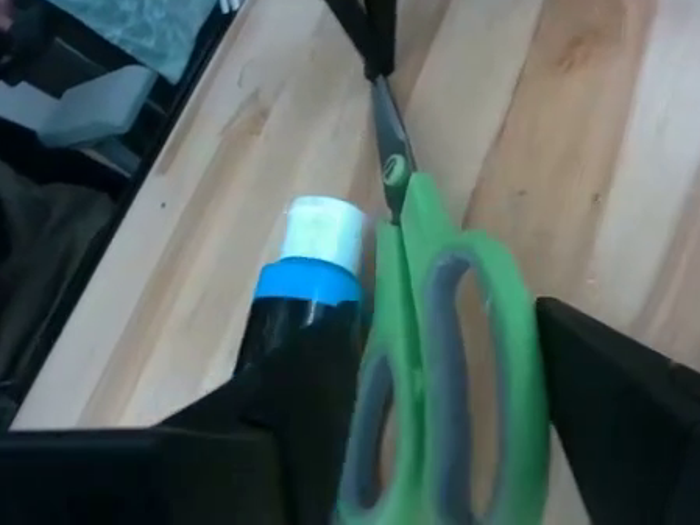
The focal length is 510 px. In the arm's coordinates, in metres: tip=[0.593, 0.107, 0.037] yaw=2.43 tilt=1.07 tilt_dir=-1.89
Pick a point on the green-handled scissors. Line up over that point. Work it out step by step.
Green-handled scissors: at (413, 369)
Where the gripper would land: (515, 365)
Offset right in the image ~ -0.019 m
Offset up in the image ~ -0.002 m
Image right, in the arm's axes = (cos(yaw), sin(yaw)) = (cos(2.43), sin(2.43)) = (-0.757, 0.653)
Image up, in the arm's axes = (-sin(yaw), cos(yaw)) = (-0.653, -0.757)
Move = offset right * image right + offset up * image up = -0.019 * (-0.757, 0.653) + (-0.002) * (-0.653, -0.757) = (0.016, -0.011) m
Goal = tip + move = (0.593, 0.107) + (0.016, -0.011) = (0.609, 0.096) m
Distance to move = sqrt(0.016**2 + (-0.011)**2) = 0.019 m
Lined up before the move (within 0.02 m)? 0.019 < 0.02, so yes
